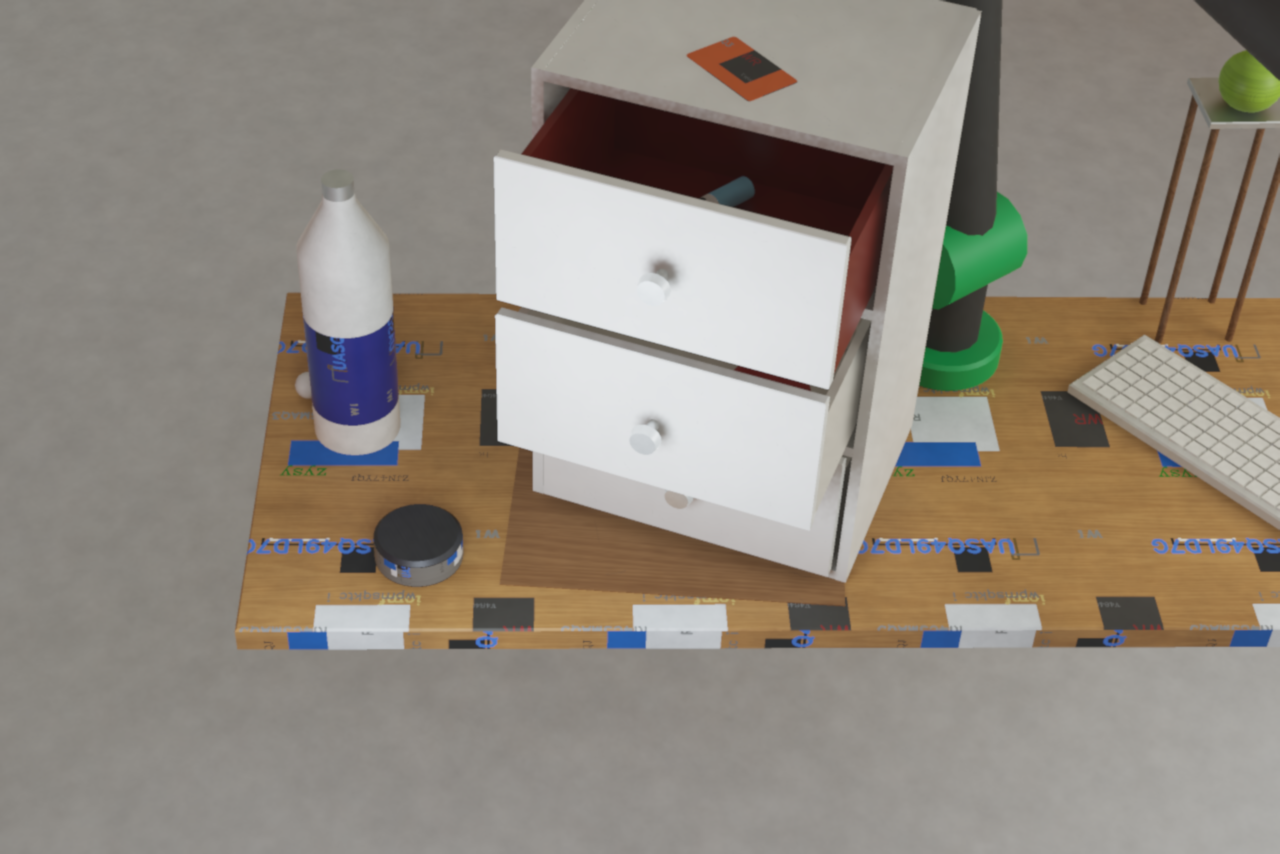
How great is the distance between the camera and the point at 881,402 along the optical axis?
184.6 centimetres

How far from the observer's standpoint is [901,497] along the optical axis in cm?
203.6

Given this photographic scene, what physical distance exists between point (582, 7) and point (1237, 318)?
2.859 ft

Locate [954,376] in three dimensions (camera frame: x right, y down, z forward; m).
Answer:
(0.333, -0.053, 2.140)

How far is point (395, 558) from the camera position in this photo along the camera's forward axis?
190.4 cm

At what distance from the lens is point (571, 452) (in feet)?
5.896

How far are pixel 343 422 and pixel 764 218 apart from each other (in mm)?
625

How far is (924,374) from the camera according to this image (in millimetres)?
2145

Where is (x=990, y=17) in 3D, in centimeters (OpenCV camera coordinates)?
(33.4, -39.0, 192.8)

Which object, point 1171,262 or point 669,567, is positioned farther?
point 1171,262

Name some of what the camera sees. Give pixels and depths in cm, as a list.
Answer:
- can (418,545): 191.6 cm

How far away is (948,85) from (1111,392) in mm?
550

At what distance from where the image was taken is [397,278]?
3.465 meters

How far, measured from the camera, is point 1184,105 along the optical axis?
12.939 ft

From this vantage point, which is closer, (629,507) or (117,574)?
(629,507)

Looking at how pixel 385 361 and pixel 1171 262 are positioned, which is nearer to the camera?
pixel 385 361

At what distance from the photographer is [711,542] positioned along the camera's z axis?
77.20 inches

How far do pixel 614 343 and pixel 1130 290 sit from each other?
6.605 feet
